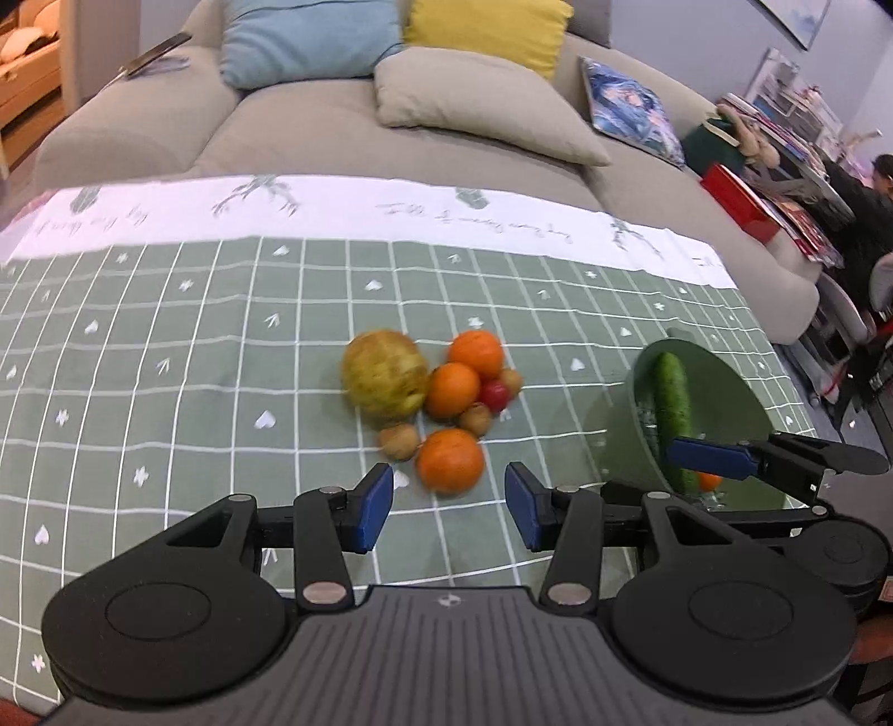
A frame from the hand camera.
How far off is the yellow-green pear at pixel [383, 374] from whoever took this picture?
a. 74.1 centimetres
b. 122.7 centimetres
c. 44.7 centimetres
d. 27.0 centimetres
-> d
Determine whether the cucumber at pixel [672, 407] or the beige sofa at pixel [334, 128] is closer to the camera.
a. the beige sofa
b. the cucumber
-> b
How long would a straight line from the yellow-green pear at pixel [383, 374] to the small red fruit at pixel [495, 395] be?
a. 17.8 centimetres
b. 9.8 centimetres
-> b
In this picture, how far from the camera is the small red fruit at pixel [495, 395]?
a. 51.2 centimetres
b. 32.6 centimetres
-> b
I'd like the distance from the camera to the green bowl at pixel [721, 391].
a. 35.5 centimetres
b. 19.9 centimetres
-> a
